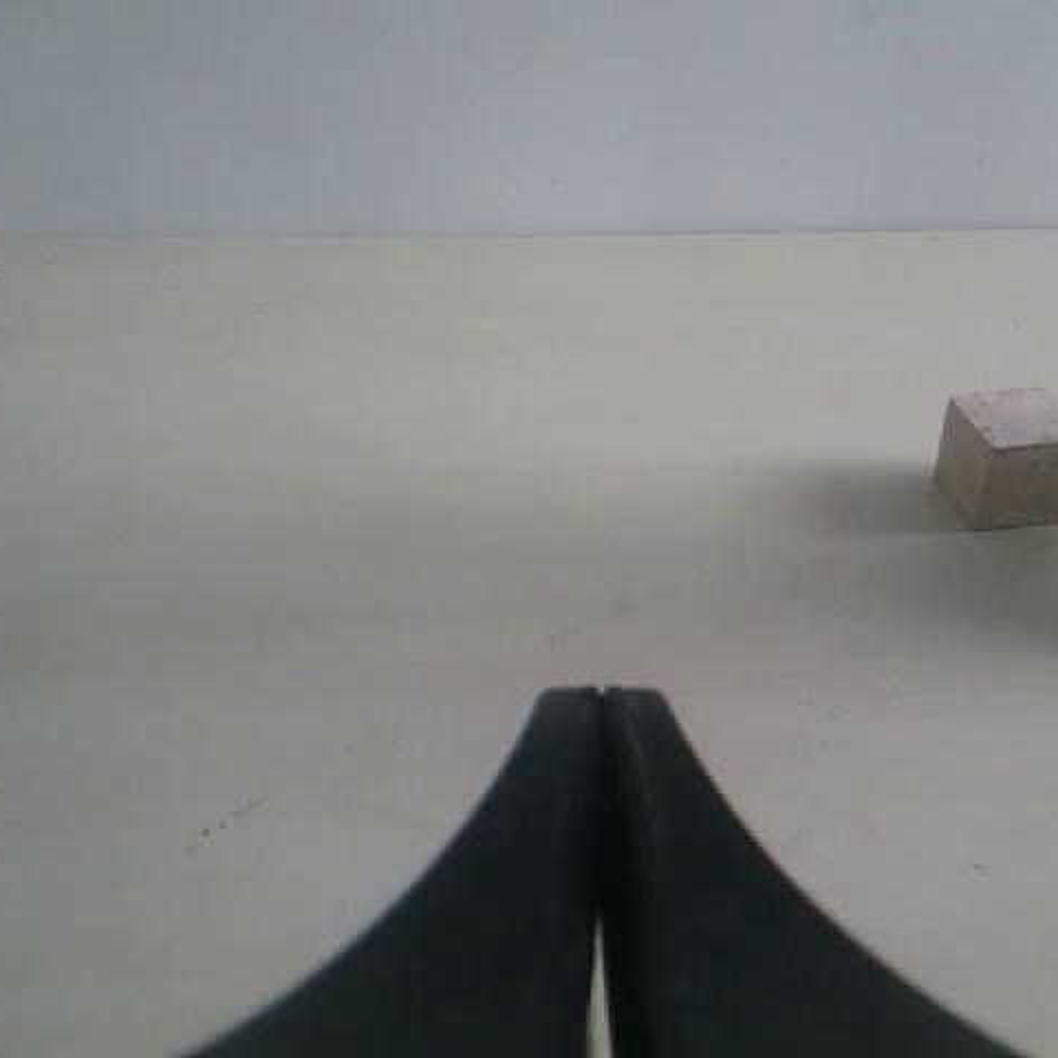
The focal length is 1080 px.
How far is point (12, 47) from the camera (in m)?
0.599
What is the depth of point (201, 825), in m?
0.320
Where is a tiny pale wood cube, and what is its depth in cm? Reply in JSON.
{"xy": [1012, 452], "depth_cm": 40.9}
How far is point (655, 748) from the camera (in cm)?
10.0
